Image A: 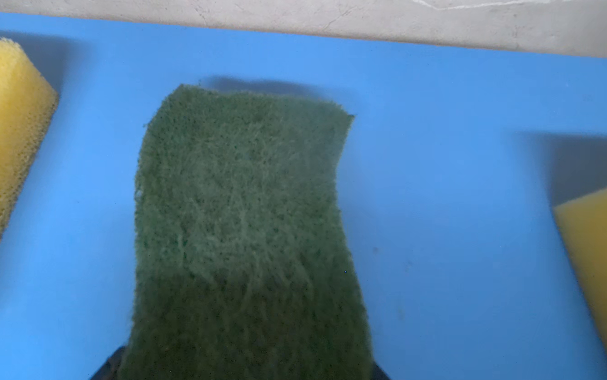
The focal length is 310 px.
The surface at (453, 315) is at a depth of 119 mm.
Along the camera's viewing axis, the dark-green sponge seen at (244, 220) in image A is 90 mm out.
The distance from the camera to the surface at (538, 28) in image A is 337 mm.
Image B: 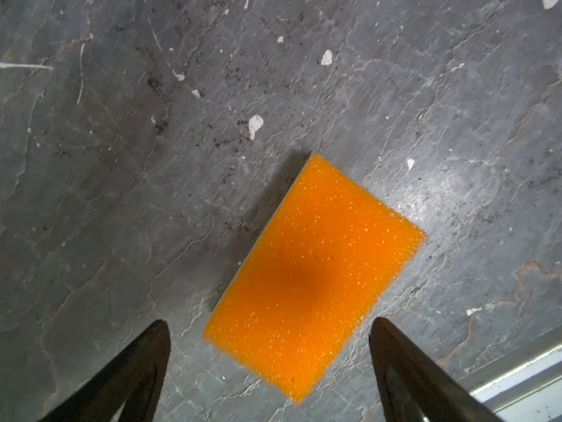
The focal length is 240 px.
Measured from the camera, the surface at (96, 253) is 151 mm away.
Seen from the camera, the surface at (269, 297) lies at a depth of 129 mm.
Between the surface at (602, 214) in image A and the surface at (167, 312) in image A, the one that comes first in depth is the surface at (167, 312) in image A.
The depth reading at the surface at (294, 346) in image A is 81 mm.
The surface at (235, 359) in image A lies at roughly 76 mm from the camera.
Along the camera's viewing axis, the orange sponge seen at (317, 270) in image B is 126 mm out.
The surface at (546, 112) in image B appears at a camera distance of 130 mm.
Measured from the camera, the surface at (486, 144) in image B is 133 mm away.
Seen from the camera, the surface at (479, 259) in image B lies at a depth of 143 mm.
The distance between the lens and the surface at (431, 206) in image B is 139 mm.
